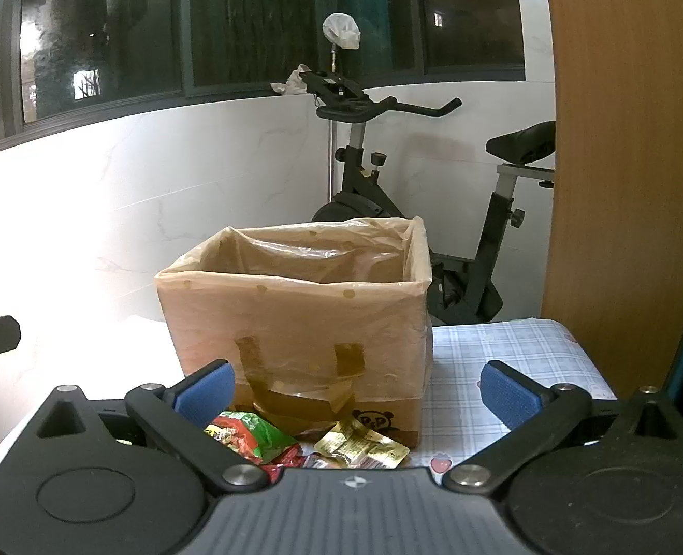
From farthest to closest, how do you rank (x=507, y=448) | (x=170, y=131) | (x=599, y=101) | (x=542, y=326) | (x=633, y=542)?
(x=170, y=131) > (x=542, y=326) > (x=599, y=101) > (x=507, y=448) > (x=633, y=542)

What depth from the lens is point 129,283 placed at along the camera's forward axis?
1.217 metres

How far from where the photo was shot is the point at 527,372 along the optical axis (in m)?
0.496

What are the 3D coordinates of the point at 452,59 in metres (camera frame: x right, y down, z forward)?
(0.413, -0.826, 1.260)

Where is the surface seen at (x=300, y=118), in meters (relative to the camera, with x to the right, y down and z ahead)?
(-0.187, -0.707, 1.620)

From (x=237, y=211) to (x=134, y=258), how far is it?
0.465 metres

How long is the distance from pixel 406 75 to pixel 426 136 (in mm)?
299

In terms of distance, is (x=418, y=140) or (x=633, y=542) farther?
(x=418, y=140)

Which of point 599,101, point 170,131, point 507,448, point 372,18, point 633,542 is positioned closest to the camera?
point 633,542

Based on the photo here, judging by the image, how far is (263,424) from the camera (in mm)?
386

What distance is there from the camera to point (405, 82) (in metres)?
1.383

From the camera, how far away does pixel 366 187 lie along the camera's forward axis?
4.595 feet

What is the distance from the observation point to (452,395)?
482mm

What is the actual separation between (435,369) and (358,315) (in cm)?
25.8

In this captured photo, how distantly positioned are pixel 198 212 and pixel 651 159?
139.0 cm

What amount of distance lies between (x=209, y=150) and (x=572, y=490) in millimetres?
1505

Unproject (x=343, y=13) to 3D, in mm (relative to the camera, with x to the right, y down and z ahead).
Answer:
(-4, -1236, 1514)

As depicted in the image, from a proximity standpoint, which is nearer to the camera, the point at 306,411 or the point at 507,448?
the point at 507,448

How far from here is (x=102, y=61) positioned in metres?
1.027

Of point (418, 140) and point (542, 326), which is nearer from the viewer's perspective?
point (542, 326)

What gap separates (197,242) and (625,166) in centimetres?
135.4

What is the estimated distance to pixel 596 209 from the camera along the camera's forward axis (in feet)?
1.711

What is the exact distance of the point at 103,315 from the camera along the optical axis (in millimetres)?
1158
